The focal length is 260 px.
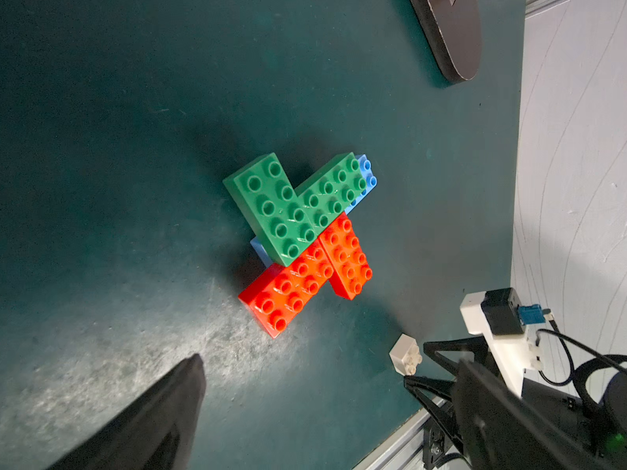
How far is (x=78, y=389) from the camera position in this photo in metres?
0.148

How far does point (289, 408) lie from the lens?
0.758ft

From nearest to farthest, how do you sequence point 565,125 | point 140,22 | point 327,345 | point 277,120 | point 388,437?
point 140,22 → point 277,120 → point 327,345 → point 388,437 → point 565,125

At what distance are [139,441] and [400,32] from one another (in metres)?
0.367

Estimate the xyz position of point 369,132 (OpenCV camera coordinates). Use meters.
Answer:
(0.057, -0.098, 0.264)

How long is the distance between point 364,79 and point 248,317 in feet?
0.756

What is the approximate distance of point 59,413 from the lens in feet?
0.475

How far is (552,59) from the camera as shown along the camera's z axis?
21.08 inches

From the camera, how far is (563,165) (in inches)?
20.77

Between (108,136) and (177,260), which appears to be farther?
(177,260)

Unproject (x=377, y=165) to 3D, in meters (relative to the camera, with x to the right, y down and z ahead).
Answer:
(0.069, -0.069, 0.275)

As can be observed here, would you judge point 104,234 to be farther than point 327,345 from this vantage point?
No

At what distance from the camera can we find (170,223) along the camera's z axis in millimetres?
167

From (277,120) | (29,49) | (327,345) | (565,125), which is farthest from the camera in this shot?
(565,125)

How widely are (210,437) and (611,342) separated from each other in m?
0.725

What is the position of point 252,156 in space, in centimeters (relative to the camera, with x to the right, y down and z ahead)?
(-4.3, -5.3, 19.4)

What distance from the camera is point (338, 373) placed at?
264 mm

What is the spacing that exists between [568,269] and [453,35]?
0.521 meters

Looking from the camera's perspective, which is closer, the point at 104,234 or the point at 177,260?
the point at 104,234

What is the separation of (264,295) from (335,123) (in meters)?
0.155

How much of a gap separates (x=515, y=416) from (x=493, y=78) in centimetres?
56.0

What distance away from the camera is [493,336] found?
23.3 centimetres

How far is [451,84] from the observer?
359 mm
